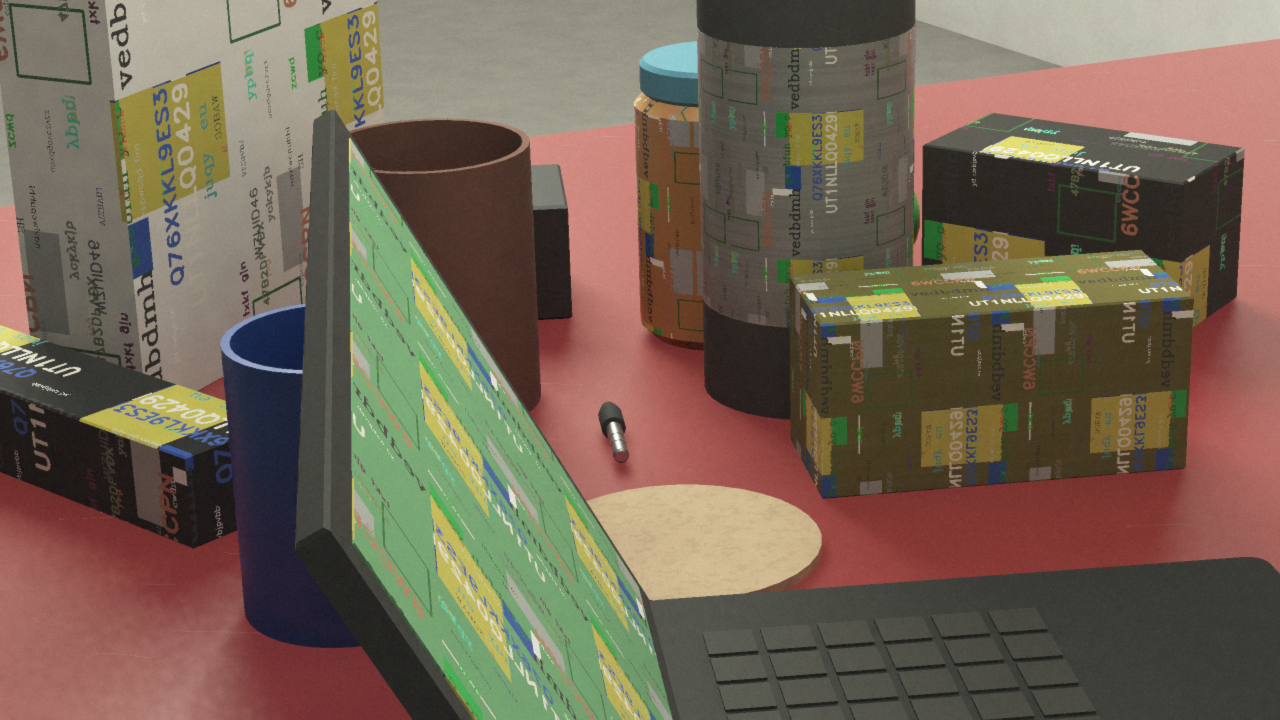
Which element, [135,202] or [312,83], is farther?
[312,83]

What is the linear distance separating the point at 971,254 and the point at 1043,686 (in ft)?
1.326

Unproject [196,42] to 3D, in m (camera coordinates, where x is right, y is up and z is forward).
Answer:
(-0.184, 0.132, 1.059)

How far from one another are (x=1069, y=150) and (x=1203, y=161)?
2.37 inches

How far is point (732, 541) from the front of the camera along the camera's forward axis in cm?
92.2

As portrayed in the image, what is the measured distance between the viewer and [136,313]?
104.7 cm

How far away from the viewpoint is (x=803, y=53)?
0.990 m

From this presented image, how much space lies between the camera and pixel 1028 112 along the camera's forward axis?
149.0 cm

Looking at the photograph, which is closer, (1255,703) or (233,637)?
(1255,703)

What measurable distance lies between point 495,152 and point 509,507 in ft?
1.306

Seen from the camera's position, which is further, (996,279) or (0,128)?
(0,128)

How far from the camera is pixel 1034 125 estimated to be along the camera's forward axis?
3.902ft

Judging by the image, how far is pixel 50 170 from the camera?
1043mm

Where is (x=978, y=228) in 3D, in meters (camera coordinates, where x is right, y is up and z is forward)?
(0.154, 0.060, 1.161)

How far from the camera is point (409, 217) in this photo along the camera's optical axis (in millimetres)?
1006

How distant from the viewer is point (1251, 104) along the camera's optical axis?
1.492 meters

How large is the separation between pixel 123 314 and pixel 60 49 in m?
0.111
